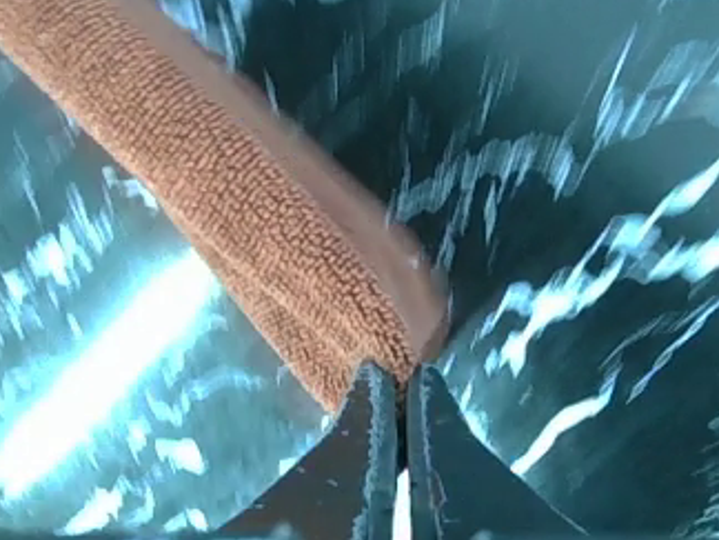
Operator: How far from the camera would you say the spot at pixel (225, 361) is?
Options: 28 cm | 41 cm
Robot: 41 cm
Operator: How far apart, point to point, are the spot at pixel (129, 478) and the spot at pixel (349, 7)?
Options: 51 cm | 12 cm | 24 cm | 107 cm
Robot: 24 cm
Operator: I'd like the distance from the camera to the spot at pixel (87, 434).
Options: 42 cm | 24 cm
Robot: 42 cm
Operator: Quick one: depth of the spot at pixel (3, 254)?
Options: 76 cm | 25 cm | 132 cm | 44 cm
Robot: 44 cm
Operator: Let me know the depth of the spot at pixel (349, 7).
Options: 67 cm | 41 cm | 16 cm | 26 cm
Robot: 41 cm
Operator: Depth estimate for the spot at pixel (480, 87), please.
Options: 284 cm | 147 cm | 40 cm | 77 cm
Robot: 40 cm
Operator: What's the range from the camera to the spot at pixel (129, 478)?
Options: 189 cm | 88 cm | 19 cm | 41 cm
Robot: 41 cm
